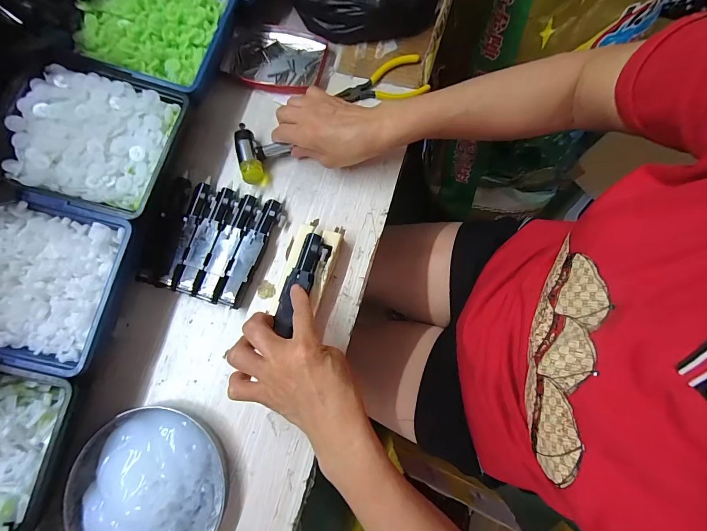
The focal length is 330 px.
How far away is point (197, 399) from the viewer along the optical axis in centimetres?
33.3

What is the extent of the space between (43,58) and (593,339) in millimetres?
542

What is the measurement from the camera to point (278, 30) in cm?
41.4

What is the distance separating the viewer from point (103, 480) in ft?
0.972

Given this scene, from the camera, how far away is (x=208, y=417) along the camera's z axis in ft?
1.079

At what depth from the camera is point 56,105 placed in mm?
334

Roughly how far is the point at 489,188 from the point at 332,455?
77.1 cm

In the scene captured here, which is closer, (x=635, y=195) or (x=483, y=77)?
(x=635, y=195)

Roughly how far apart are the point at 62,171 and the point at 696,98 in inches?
20.19

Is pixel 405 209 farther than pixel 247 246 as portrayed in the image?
Yes

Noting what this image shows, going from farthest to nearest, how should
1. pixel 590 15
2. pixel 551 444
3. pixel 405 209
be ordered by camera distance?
pixel 405 209
pixel 590 15
pixel 551 444

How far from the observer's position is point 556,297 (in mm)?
256

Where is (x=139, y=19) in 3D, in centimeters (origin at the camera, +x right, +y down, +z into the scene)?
(-22.7, -26.0, 35.2)

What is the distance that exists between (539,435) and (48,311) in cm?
42.0

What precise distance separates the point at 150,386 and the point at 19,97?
0.315 metres

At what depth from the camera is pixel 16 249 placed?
298mm

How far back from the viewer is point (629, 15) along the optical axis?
474mm

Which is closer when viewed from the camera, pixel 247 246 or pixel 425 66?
pixel 247 246

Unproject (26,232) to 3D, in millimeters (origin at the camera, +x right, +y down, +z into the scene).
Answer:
(-298, -30, 303)

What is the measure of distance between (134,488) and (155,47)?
1.424ft

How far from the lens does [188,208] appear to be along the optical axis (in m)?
0.366

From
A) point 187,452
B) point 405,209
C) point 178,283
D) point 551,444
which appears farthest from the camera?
point 405,209

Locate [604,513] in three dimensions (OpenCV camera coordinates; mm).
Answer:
(139, 137, 183)
